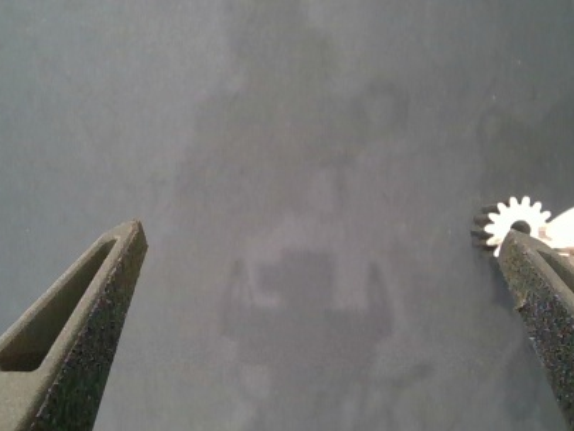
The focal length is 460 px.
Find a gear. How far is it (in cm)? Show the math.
Location: (522, 217)
Endpoints: (480, 236), (542, 210)
Apparent size = sqrt((542 - 480)^2 + (236 - 210)^2) = 67 px
Physical size ≈ 5.2 cm
Depth = focal length * physical size / apparent size = 460 * 5.2 / 67 = 35.7 cm
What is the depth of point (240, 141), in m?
0.373
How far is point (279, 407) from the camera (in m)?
0.377
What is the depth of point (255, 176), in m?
0.374
